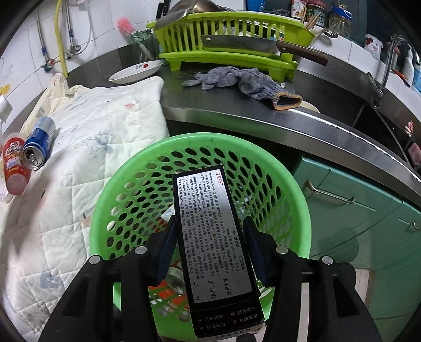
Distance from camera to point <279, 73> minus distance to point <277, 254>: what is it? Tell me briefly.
Around 24.2 centimetres deeper.
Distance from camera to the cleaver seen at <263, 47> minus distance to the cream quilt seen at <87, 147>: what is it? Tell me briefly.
Around 6.2 centimetres deeper.
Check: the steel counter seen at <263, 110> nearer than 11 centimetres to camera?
No
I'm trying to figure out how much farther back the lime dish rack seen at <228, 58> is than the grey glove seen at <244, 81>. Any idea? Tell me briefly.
8.1 centimetres behind.
